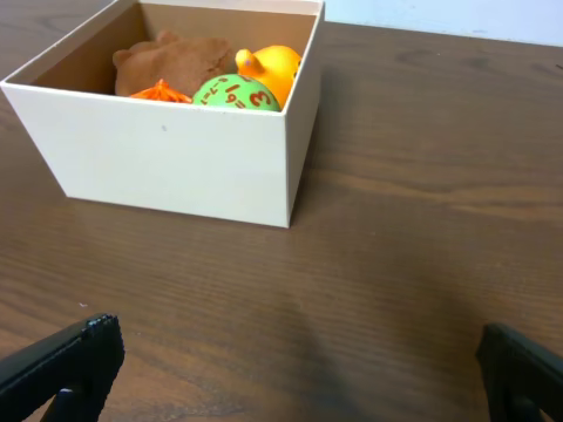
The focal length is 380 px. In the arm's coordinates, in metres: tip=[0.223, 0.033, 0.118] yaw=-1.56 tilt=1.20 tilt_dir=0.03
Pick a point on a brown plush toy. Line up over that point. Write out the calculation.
Brown plush toy: at (181, 60)
Going straight down, the gripper lands: below the image
Gap right in the image: about -0.101 m
Gap up in the image: about 0.267 m
Image right, in the arm's axes = (cos(yaw), sin(yaw)) = (cos(-1.56), sin(-1.56)) = (0.011, -1.000)
Image up, in the arm's axes = (-sin(yaw), cos(yaw)) = (1.000, 0.011)
Move = gap right * image right + gap up * image up = -0.101 * (0.011, -1.000) + 0.267 * (1.000, 0.011) = (0.266, 0.104) m
Target = tip + move = (0.223, 0.033) + (0.266, 0.104) = (0.489, 0.137) m
Length of the move = sqrt(0.266^2 + 0.104^2) = 0.286 m
Already lined up (within 0.02 m)? 0.286 >= 0.02, so no
